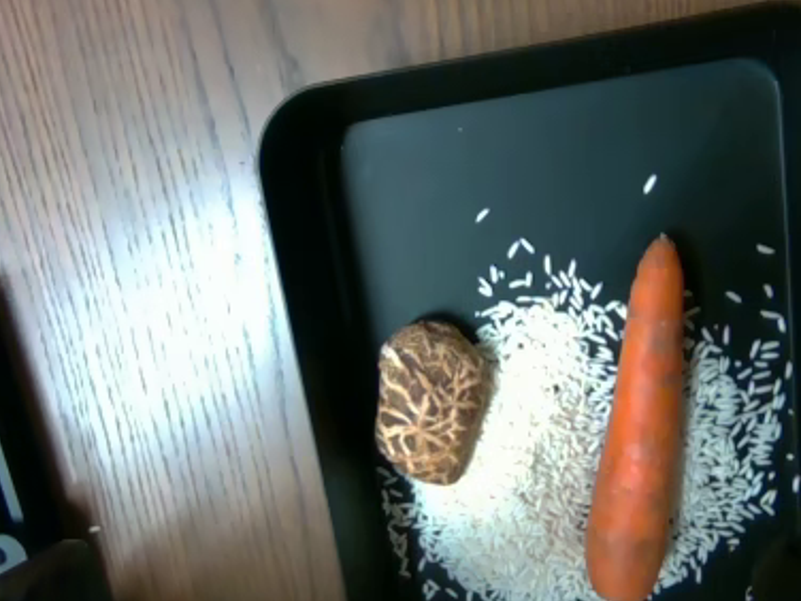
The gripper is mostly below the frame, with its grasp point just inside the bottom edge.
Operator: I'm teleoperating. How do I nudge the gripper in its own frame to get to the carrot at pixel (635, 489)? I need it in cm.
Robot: right by 7.4 centimeters, then down by 8.8 centimeters, then forward by 12.8 centimeters
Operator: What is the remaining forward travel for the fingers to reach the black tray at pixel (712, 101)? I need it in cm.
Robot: 17.7 centimeters
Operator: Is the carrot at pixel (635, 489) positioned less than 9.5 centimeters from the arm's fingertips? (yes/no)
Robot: no
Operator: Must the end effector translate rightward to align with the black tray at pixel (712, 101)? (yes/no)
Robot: yes
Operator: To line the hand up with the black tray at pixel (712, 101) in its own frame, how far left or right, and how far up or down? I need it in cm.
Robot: right by 9.7 centimeters, then up by 3.9 centimeters
